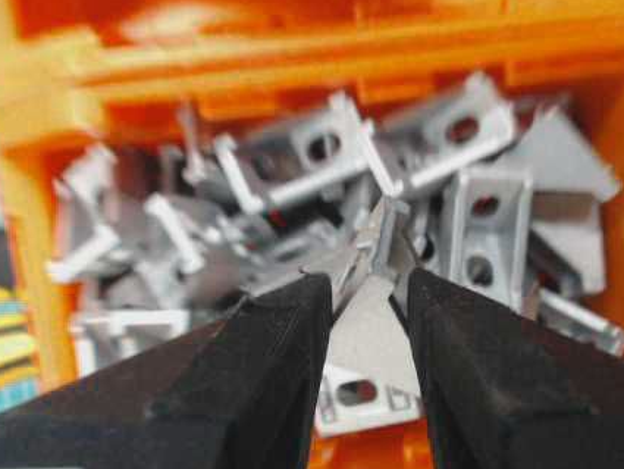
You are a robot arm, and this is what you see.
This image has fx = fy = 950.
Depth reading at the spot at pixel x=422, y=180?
About 0.230 m.
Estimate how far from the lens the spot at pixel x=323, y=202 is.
About 0.253 m.
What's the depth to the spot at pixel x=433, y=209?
About 0.250 m.
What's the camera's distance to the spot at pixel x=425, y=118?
About 0.240 m.
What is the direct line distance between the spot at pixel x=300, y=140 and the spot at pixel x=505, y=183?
About 0.053 m.
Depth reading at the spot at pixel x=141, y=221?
About 0.232 m.
